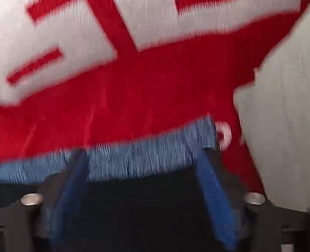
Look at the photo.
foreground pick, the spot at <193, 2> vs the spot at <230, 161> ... the spot at <193, 2>
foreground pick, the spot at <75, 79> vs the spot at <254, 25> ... the spot at <254, 25>
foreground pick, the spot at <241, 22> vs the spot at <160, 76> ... the spot at <241, 22>
